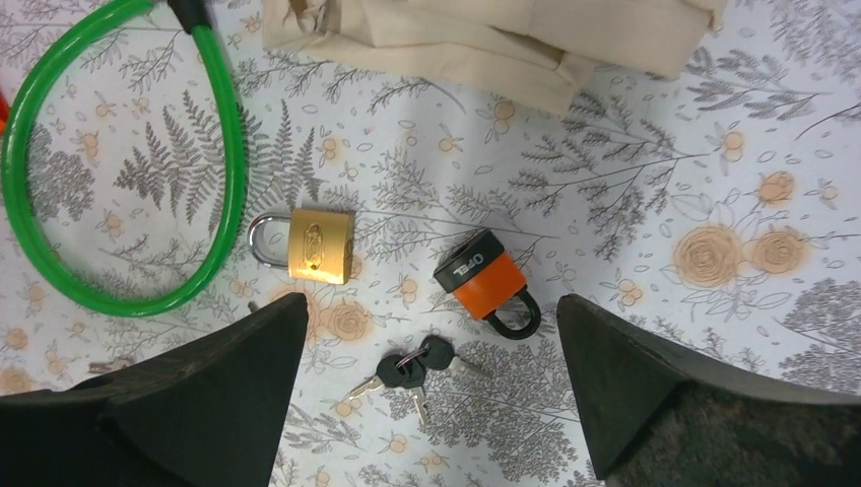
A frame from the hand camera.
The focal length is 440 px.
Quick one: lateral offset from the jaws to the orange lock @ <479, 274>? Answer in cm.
2.8 cm to the right, roughly.
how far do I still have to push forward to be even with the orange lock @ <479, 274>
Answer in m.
The orange lock @ <479, 274>: 0.080 m.
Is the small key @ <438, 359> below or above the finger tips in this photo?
The small key @ <438, 359> appears below the finger tips in the photo.
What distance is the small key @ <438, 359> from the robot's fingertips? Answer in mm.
Looks like 162 mm.
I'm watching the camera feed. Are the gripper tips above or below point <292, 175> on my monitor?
In the picture, the gripper tips are below point <292, 175>.
